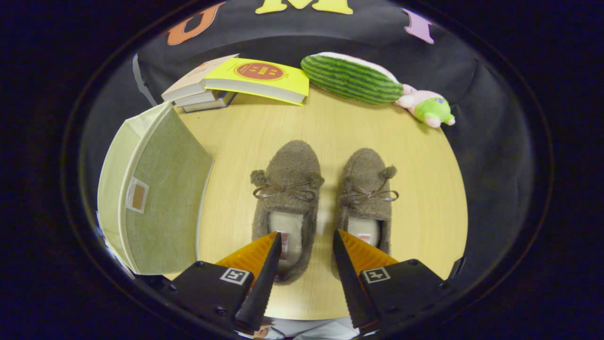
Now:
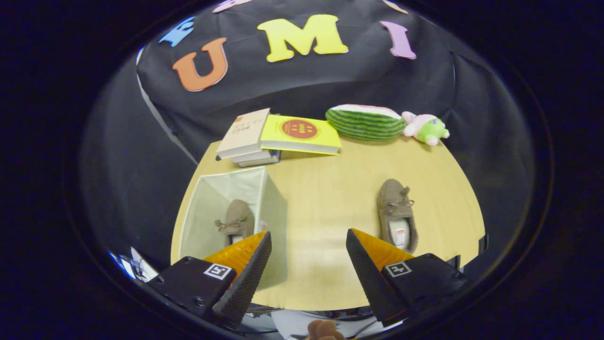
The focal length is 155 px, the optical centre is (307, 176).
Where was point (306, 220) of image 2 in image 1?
[228, 187]
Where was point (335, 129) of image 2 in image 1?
[308, 78]
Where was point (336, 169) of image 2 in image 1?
[292, 123]
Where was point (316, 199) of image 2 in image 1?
[251, 159]
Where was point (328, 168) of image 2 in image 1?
[282, 120]
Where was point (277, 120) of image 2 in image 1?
[238, 62]
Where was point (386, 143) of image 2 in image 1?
[371, 107]
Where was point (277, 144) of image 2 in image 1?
[224, 83]
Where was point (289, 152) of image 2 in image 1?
[243, 99]
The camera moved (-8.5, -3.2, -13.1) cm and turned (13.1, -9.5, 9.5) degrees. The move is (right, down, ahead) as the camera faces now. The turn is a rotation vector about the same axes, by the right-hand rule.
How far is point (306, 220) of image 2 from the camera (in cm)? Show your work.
In image 1: (228, 187)
Lens distortion: too large to triangulate
Estimated depth ≈ 39.0 cm
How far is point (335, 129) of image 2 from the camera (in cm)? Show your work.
In image 1: (308, 78)
Lens distortion: too large to triangulate
Estimated depth ≈ 56.6 cm
